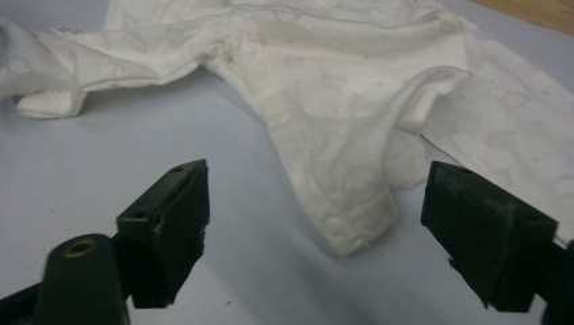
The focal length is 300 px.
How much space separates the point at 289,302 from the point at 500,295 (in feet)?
0.32

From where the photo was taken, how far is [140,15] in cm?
25.9

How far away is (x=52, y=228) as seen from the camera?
0.17m

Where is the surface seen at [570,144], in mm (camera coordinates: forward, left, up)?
(183, -177, 11)

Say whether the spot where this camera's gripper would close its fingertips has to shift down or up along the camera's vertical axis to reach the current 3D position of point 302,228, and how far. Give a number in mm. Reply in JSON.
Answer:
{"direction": "down", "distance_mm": 30}

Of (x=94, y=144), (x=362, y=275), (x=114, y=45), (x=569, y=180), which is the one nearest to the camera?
(x=362, y=275)

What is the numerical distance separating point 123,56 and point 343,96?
169mm

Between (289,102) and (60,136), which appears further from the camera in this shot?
(60,136)

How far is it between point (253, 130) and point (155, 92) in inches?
3.46

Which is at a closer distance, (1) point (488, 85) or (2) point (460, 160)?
(2) point (460, 160)

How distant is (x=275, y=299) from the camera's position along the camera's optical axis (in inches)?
5.74

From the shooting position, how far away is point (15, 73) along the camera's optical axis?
0.684ft

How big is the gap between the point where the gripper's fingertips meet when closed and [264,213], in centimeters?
6.5

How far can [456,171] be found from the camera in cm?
8.5

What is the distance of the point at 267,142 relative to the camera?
0.19m

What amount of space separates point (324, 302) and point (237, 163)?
9.5cm

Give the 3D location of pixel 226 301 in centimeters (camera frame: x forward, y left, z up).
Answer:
(14.7, 3.0, -7.0)

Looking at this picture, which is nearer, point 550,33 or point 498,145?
point 498,145

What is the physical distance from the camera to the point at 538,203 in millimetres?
164

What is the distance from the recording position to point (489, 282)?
71mm

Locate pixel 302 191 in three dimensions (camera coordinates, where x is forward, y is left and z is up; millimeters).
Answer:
(155, -8, -15)

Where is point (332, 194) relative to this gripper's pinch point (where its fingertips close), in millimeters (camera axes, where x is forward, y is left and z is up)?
(39, -15, -10)

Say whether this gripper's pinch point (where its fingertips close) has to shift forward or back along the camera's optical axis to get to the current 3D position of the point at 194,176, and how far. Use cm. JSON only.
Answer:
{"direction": "back", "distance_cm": 2.9}

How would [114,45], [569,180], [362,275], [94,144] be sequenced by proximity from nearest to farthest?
[362,275]
[569,180]
[94,144]
[114,45]

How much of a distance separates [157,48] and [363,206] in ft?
0.61

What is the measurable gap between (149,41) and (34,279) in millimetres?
169

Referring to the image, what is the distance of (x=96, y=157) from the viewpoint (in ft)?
0.64
